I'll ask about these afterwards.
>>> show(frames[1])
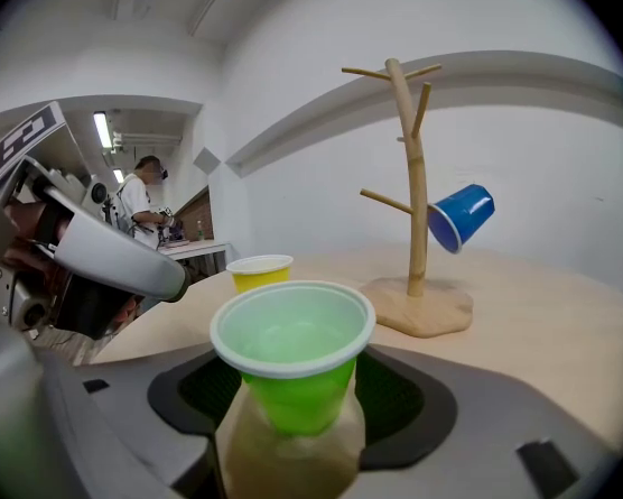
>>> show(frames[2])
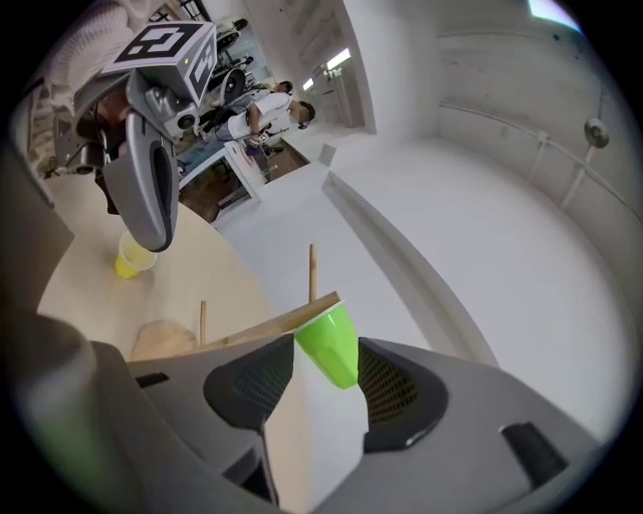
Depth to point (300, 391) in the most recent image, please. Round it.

~0.52 meters

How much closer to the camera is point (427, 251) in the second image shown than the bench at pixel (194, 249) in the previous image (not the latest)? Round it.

0.47 meters

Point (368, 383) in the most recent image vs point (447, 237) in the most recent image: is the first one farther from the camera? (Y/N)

N

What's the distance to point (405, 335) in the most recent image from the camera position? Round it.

~0.58 meters

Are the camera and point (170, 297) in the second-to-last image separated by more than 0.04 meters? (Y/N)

Y

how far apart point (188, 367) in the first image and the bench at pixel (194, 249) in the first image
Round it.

~1.31 meters

